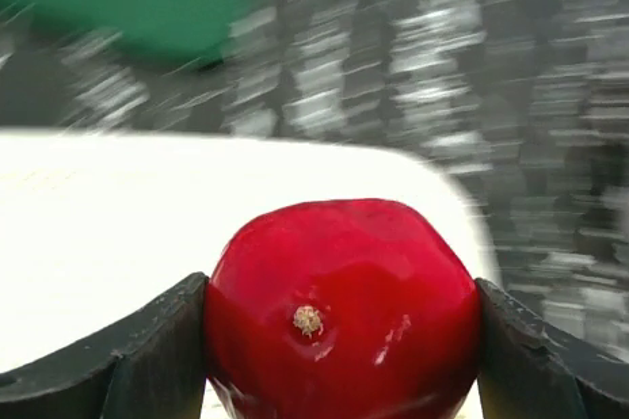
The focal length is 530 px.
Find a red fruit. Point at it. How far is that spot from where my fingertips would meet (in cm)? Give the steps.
Where the fingertips would meet: at (347, 290), depth ≈ 14.9 cm
Red fruit: at (342, 308), depth ≈ 11.7 cm
Forward = object depth - fingertip depth = 11.7 - 14.9 = -3.2 cm
Right of the fingertips ≈ -0.1 cm
Down from the fingertips ≈ 0.0 cm
Straight-line distance = sqrt(forward^2 + right^2 + down^2) = sqrt((-3.2)^2 + (-0.1)^2 + 0.0^2) = 3.2 cm
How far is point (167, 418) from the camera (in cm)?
10.6
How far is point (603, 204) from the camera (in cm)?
49.7
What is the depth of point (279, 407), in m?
0.119
